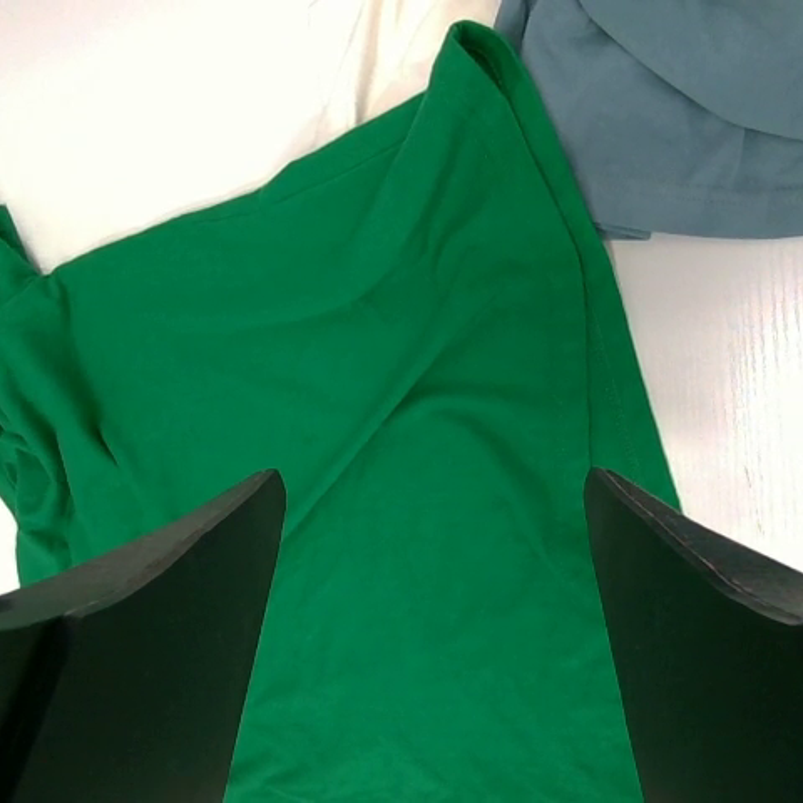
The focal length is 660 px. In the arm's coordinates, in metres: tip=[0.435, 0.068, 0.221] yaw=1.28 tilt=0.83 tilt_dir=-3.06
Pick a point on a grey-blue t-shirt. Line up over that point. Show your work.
Grey-blue t-shirt: at (770, 117)
Where the gripper would land: (584, 397)
Offset right in the image ~ 0.079 m
Offset up in the image ~ 0.124 m
Image right, in the arm's axes = (cos(yaw), sin(yaw)) = (cos(1.28), sin(1.28)) = (0.287, 0.958)
Image up, in the arm's axes = (-sin(yaw), cos(yaw)) = (-0.958, 0.287)
Move = offset right * image right + offset up * image up = 0.079 * (0.287, 0.958) + 0.124 * (-0.958, 0.287) = (-0.096, 0.111) m
Target = tip + move = (0.435, 0.068) + (-0.096, 0.111) = (0.339, 0.179) m
Distance to move = sqrt((-0.096)**2 + 0.111**2) = 0.147 m
Lined up before moving (within 0.02 m)? 0.147 >= 0.02, so no
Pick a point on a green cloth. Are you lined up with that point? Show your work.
Green cloth: at (402, 419)
Where the gripper would land: (584, 397)
Offset right in the image ~ -0.105 m
Offset up in the image ~ -0.017 m
Image right, in the arm's axes = (cos(yaw), sin(yaw)) = (cos(1.28), sin(1.28)) = (0.287, 0.958)
Image up, in the arm's axes = (-sin(yaw), cos(yaw)) = (-0.958, 0.287)
Move = offset right * image right + offset up * image up = -0.105 * (0.287, 0.958) + (-0.017) * (-0.958, 0.287) = (-0.014, -0.105) m
Target = tip + move = (0.435, 0.068) + (-0.014, -0.105) = (0.421, -0.037) m
Distance to move = sqrt((-0.014)**2 + (-0.105)**2) = 0.106 m
Lined up (within 0.02 m)? 0.106 >= 0.02, so no
